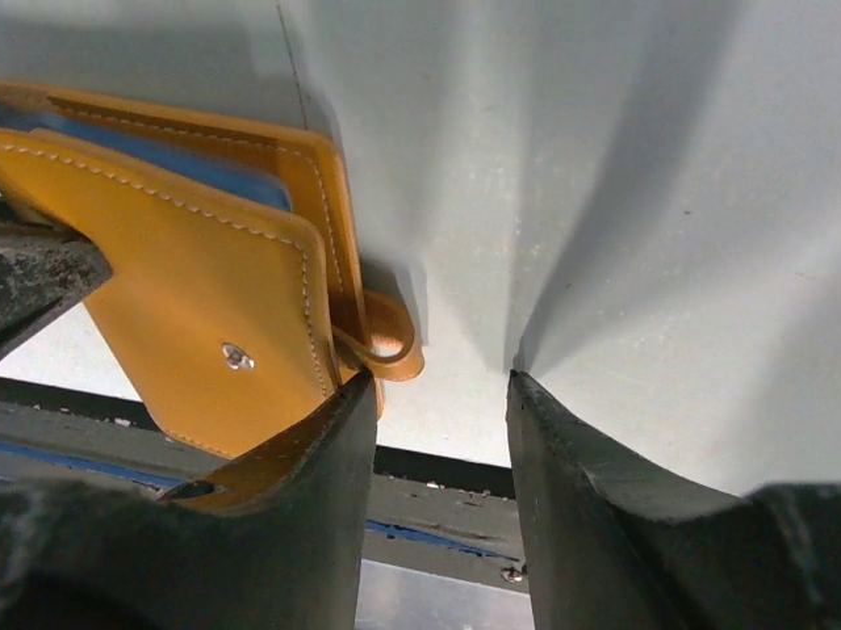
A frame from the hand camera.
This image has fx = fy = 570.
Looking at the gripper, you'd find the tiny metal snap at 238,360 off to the left in this shot.
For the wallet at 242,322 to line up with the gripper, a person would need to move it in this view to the right.
